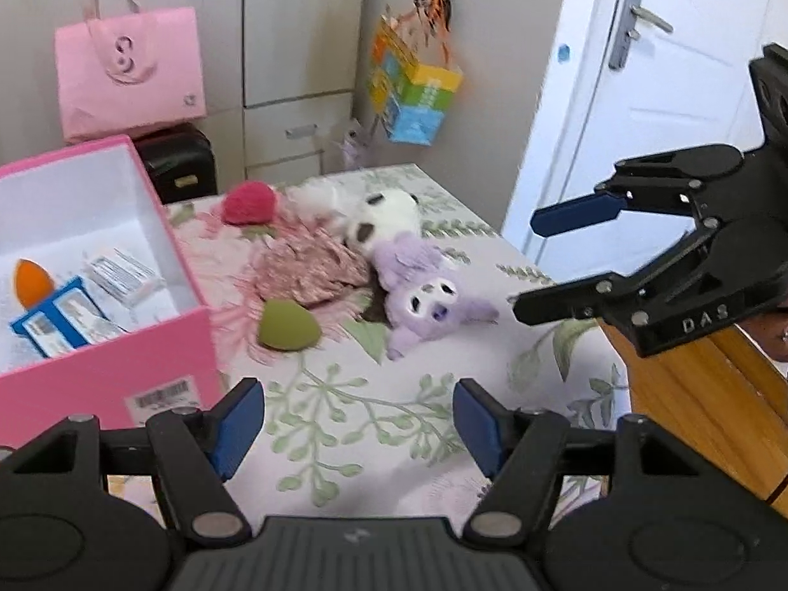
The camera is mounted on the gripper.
**I'm about to grab the red fuzzy ball at (250,204). How wide is it?**
~6 centimeters

**What's the distance from my viewpoint to the pink tote bag at (130,75)?**
~85 centimeters

**Give me the depth of the pink box at (56,210).**
~44 centimeters

